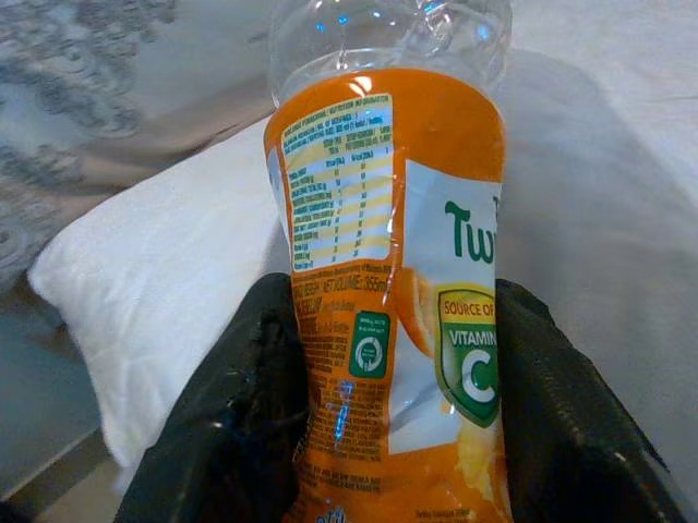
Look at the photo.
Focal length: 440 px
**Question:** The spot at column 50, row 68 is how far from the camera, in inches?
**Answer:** 23.8 in

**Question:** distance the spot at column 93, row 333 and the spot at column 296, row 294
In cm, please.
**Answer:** 49.8 cm

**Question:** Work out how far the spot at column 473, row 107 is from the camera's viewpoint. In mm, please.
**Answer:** 78 mm

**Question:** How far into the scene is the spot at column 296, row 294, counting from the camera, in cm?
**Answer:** 8.1 cm

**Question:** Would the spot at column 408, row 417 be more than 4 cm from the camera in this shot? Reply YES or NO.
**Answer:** YES

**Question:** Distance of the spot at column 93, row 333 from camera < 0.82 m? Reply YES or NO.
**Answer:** YES

